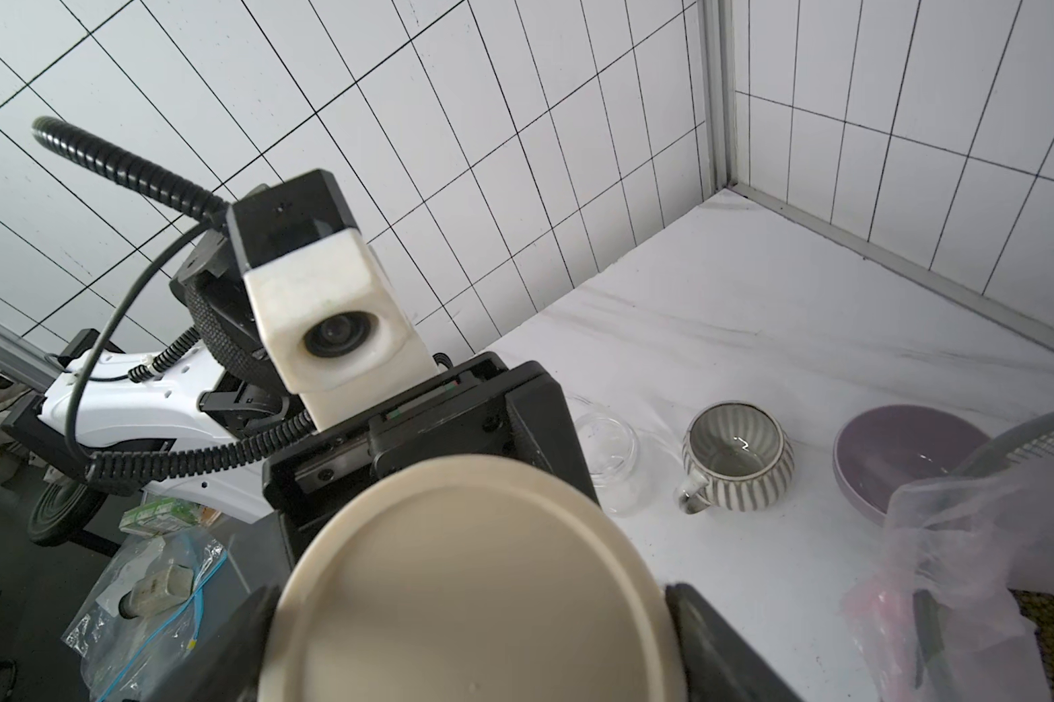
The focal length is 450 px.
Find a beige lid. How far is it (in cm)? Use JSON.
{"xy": [470, 628], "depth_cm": 7.9}
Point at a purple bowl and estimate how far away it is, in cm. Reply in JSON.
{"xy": [897, 446], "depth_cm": 44.2}
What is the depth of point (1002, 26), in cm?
38.8
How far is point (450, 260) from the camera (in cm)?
74.3
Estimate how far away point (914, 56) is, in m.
0.456
